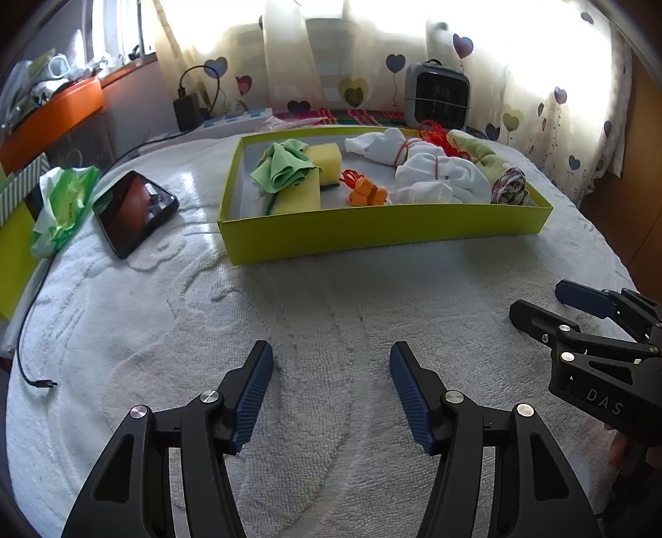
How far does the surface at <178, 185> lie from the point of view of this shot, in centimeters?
21.9 centimeters
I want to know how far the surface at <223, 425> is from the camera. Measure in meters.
0.065 meters
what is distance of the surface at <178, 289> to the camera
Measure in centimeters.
14.5 centimeters
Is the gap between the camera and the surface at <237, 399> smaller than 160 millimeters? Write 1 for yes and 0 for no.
1
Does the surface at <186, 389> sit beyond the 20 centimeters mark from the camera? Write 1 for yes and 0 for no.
0
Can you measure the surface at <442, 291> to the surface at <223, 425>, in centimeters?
13.7 centimeters
